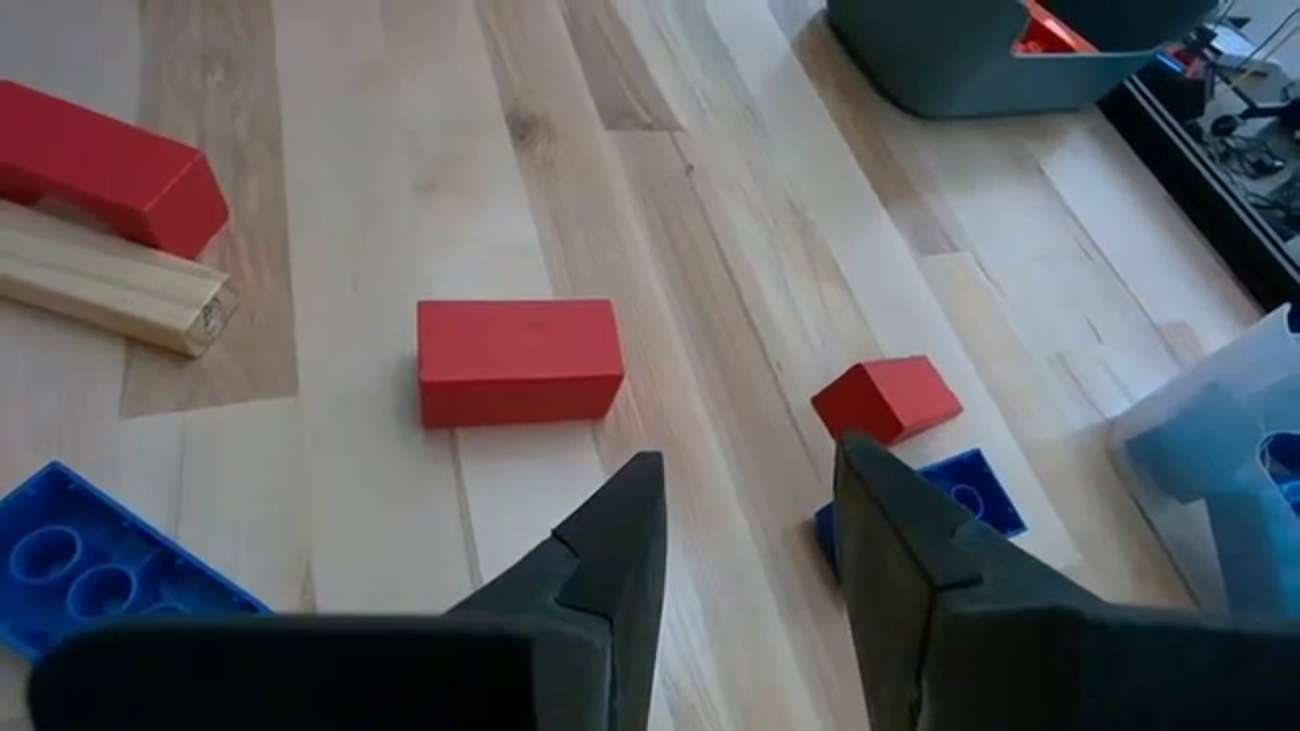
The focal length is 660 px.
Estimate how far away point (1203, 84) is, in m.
1.782
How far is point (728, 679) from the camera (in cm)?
19.4
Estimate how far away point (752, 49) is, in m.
0.365
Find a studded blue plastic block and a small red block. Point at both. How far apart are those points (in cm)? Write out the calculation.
Studded blue plastic block: pixel (963, 476), depth ≈ 23.0 cm
Small red block: pixel (886, 399), depth ≈ 23.3 cm
Gap in the image plane ≈ 3.8 cm
Depth gap = 23.3 - 23.0 = 0.3 cm
Straight-line distance = √(gap in the image plane² + depth gap²) = √(3.8² + 0.3²) = 3.8 cm
